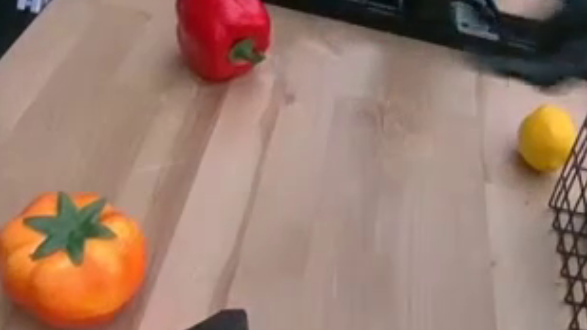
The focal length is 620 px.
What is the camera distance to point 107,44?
1.936 feet

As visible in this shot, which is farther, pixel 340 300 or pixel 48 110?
pixel 48 110

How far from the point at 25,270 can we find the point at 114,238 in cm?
4.7

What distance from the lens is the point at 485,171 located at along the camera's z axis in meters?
0.535

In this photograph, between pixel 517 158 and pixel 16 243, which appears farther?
pixel 517 158

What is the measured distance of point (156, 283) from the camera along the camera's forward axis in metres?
0.407

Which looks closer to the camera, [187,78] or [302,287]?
[302,287]

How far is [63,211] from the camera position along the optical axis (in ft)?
1.183

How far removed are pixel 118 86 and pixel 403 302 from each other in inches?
11.94

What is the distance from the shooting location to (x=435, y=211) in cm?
49.0

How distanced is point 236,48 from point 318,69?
98 mm

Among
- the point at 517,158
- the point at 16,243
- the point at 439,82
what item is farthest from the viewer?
the point at 439,82

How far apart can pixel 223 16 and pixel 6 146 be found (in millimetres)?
194

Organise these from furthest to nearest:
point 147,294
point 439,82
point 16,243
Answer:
point 439,82 > point 147,294 > point 16,243

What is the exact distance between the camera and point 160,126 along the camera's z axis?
51.9 cm

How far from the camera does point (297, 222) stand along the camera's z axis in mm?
462

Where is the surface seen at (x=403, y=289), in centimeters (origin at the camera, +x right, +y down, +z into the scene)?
(7.9, 8.9, 42.8)

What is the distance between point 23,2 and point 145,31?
0.108m

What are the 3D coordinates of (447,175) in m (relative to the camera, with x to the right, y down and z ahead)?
(0.134, 0.009, 0.523)

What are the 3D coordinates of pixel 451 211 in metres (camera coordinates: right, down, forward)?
(0.130, 0.038, 0.492)

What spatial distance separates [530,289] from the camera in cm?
44.1

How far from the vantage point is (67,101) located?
0.527 m

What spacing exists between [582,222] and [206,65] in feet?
1.153
